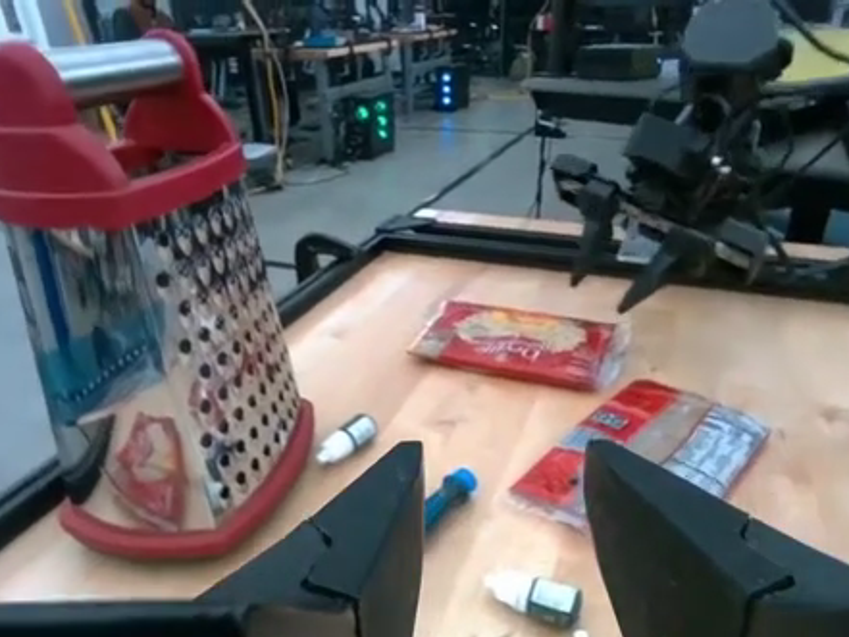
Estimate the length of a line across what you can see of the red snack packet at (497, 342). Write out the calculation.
Real size ~ 17.3 cm
Endpoints: (423, 332), (621, 359)
Apparent size = sqrt((621 - 423)**2 + (359 - 332)**2) = 200 px
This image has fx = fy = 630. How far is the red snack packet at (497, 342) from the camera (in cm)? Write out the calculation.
Distance = focal length * real size / apparent size = 630 * 17.3 / 200 = 54.5 cm
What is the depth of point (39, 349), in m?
0.303
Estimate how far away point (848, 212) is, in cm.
84.3
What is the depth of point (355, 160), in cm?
508.2
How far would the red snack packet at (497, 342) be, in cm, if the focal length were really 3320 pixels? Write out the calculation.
Distance = focal length * real size / apparent size = 3320 * 17.3 / 200 = 287.2 cm
